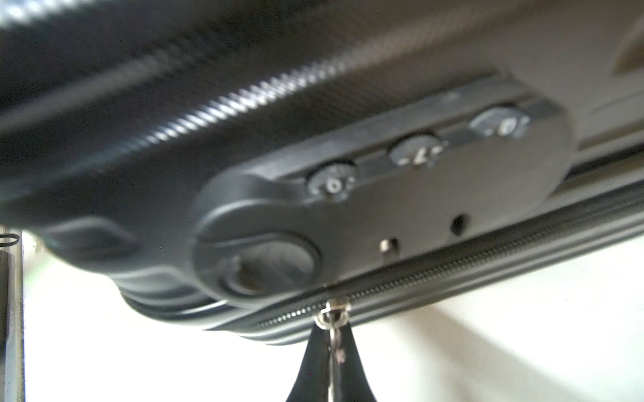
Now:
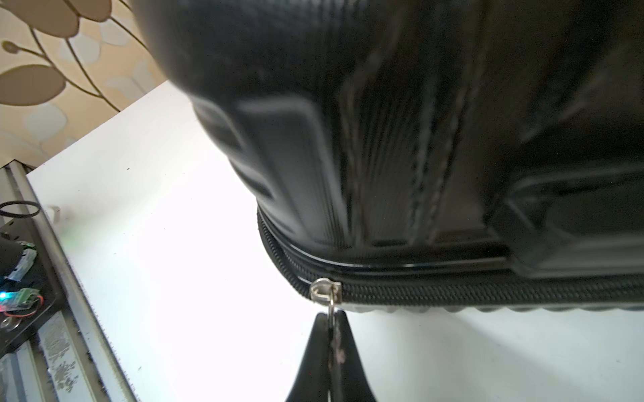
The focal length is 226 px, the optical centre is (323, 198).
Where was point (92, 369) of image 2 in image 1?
out of view
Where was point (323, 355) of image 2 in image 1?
on the gripper
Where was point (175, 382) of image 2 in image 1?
out of view
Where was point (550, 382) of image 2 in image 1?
out of view
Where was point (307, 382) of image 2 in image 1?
on the gripper
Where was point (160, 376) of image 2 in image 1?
out of view
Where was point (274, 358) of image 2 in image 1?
out of view
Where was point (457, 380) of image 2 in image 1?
out of view
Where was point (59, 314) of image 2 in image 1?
out of view
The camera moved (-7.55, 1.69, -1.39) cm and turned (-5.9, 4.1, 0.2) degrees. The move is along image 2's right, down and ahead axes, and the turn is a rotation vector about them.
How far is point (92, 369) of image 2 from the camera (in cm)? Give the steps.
Same point in image 1: out of view, so can't triangulate
Estimated depth ≈ 20.0 cm
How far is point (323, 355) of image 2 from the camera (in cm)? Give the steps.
Same point in image 1: it moves with the camera, so can't triangulate
Estimated depth ≈ 7.4 cm
